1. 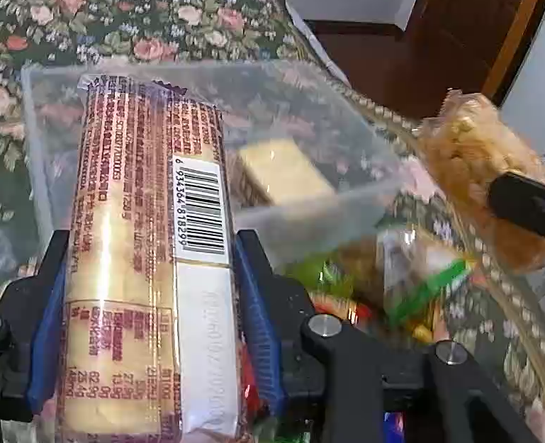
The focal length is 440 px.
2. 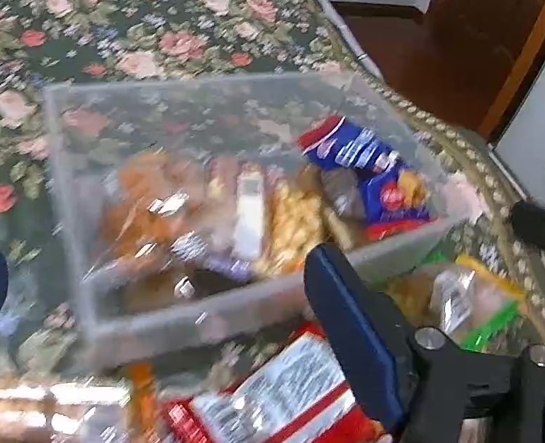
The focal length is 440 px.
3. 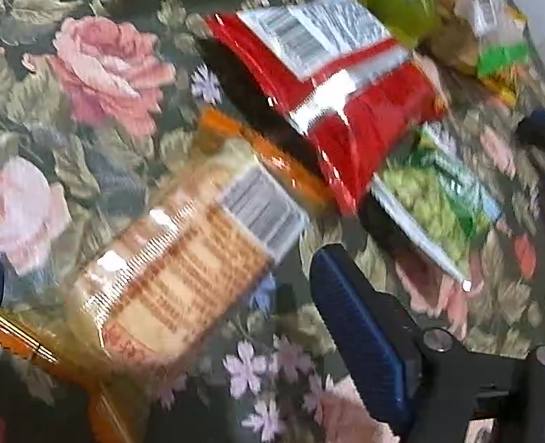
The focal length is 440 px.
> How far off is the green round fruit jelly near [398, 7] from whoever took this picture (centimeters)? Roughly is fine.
22 centimetres.
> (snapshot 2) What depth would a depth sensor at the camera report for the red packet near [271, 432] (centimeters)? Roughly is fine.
20 centimetres.
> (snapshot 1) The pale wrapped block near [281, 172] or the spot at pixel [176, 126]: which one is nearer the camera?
The spot at pixel [176, 126].
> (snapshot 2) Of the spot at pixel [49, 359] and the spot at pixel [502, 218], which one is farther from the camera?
The spot at pixel [502, 218].
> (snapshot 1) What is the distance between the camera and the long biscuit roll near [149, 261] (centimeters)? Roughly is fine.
10 centimetres.
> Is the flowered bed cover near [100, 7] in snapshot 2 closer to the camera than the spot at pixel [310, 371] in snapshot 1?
No.
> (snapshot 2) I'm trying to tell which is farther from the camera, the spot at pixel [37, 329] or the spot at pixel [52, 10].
The spot at pixel [52, 10].
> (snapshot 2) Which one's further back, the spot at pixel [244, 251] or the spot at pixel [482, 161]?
The spot at pixel [482, 161].
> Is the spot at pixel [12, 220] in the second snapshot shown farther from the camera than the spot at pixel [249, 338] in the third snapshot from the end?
Yes.
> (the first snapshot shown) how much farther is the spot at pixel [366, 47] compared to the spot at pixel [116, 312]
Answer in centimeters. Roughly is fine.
206 centimetres.
